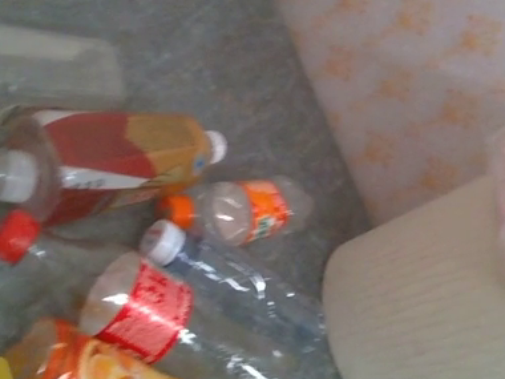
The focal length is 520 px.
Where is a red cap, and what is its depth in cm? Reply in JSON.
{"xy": [19, 232], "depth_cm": 30.2}
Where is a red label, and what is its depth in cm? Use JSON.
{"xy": [145, 327], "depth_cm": 32.8}
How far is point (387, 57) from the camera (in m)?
0.731
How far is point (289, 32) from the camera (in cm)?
76.3
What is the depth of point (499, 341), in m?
0.428
